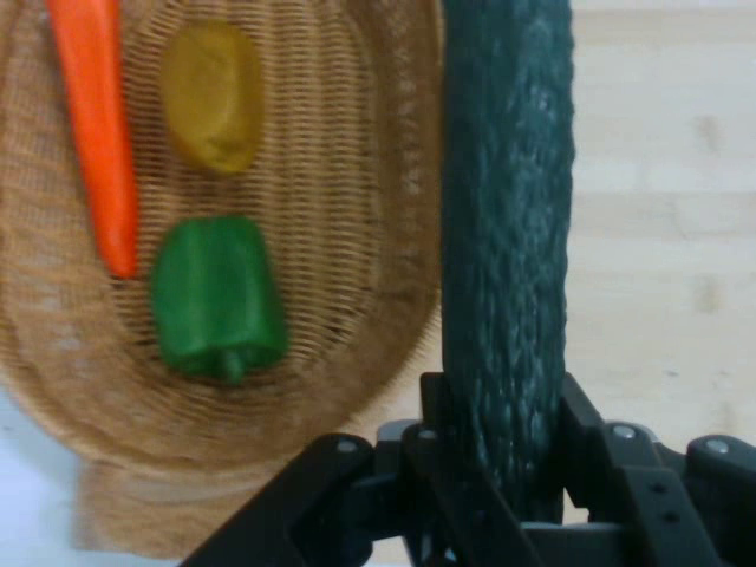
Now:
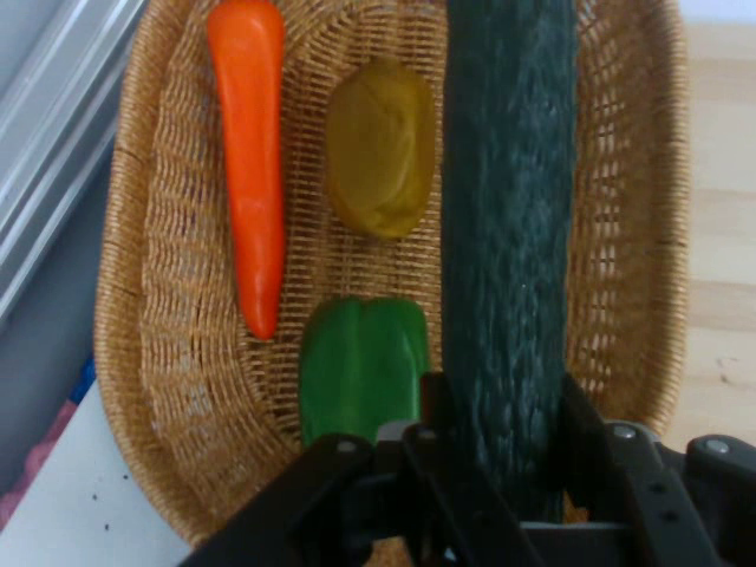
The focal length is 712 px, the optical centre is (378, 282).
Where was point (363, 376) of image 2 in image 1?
[206, 281]
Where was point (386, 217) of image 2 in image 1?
[220, 151]
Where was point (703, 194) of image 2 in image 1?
hidden
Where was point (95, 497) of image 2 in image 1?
out of view
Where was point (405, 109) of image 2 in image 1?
[227, 54]
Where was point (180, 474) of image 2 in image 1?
[48, 390]
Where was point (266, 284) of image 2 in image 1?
[120, 225]
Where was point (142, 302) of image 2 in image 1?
[1, 244]
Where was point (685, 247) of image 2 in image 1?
hidden
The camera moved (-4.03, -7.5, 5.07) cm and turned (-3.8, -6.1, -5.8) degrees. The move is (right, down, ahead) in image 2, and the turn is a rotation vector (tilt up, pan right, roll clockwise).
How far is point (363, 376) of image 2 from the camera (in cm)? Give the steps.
Same point in image 1: (206, 281)
Lens distortion: small
With the camera's turn undone = (206, 281) rotated by (3.8, 6.1, 5.8) degrees = (287, 221)
Disparity in y = 221 - 376 = -155 px
Pixels from centre = 221 - 282 = -61 px
Depth = (focal length · move down - pixels from centre · move ahead) / disparity = (712 · (-7.5) - (-61) · 5.07) / (-155) = (-5340 - (-309.27)) / (-155) = -5030.73 / (-155) = 32.5 cm
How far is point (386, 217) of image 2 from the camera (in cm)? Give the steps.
Same point in image 1: (220, 151)
Lens distortion: small
With the camera's turn undone = (220, 151) rotated by (3.8, 6.1, 5.8) degrees = (312, 93)
Disparity in y = 93 - 217 = -124 px
Pixels from centre = 93 - 282 = -189 px
Depth = (focal length · move down - pixels from centre · move ahead) / disparity = (712 · (-7.5) - (-189) · 5.07) / (-124) = (-5340 - (-958.23)) / (-124) = -4381.77 / (-124) = 35.3 cm
